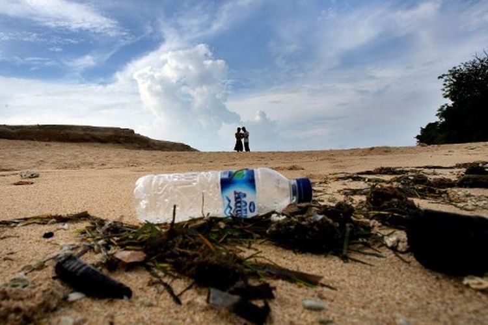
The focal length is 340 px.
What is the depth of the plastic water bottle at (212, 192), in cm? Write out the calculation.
Opposite edges: (134, 200), (312, 189)
True size ~ 28.3 cm
Apparent size = sqrt((312 - 134)**2 + (200 - 189)**2) = 178 px
Depth = focal length * true size / apparent size = 340 * 28.3 / 178 = 54.1 cm
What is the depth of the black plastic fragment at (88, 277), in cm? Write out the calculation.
Opposite edges: (60, 260), (128, 298)
True size ~ 6.2 cm
Apparent size = sqrt((128 - 60)**2 + (298 - 260)**2) = 78 px
Depth = focal length * true size / apparent size = 340 * 6.2 / 78 = 27.0 cm
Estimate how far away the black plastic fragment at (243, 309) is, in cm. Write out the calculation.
Opposite edges: (207, 300), (270, 315)
True size ~ 4.5 cm
Apparent size = sqrt((270 - 207)**2 + (315 - 300)**2) = 65 px
Depth = focal length * true size / apparent size = 340 * 4.5 / 65 = 23.5 cm
